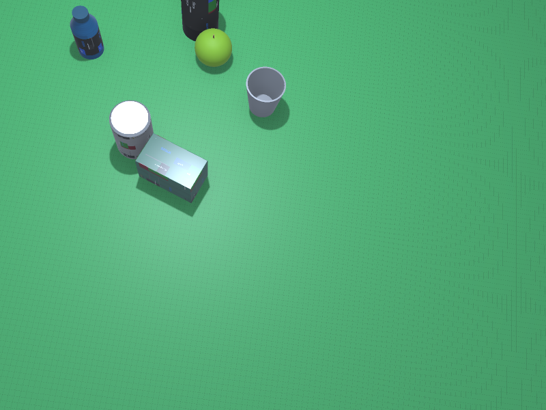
Less than 560 mm between the lens and pixel x=185, y=31? True or false?
False
does the camera sit more than 500 mm from the box near x=172, y=167
True or false?
True
Report the depth value at the can near x=130, y=127. Use millimeters. No need to be exact.
1088
What is the Euclidean distance between the can near x=130, y=127 and the box near x=172, y=167 in millimeters? No need to be exact.
103
What's the distance from my viewpoint to pixel x=59, y=229 in millimeters? No need to be exact.
1127
